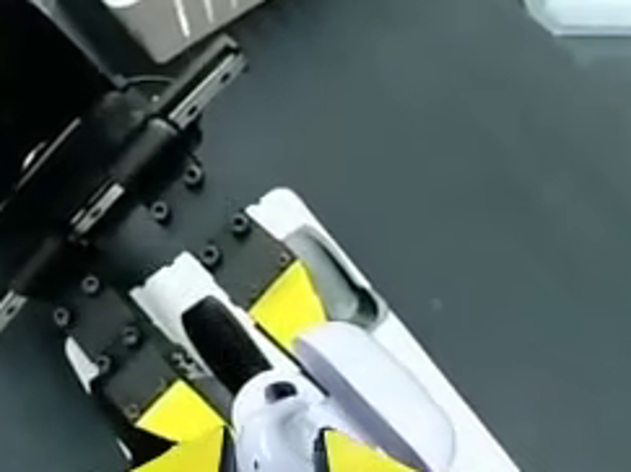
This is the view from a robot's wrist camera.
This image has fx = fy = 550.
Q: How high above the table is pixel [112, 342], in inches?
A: 5.8
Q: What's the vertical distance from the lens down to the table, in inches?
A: 11.6
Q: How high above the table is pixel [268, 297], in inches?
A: 6.2
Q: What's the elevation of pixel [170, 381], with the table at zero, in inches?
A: 6.0
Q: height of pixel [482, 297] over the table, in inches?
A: 0.0
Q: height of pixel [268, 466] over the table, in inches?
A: 6.7
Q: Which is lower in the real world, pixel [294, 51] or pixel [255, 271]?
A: pixel [294, 51]
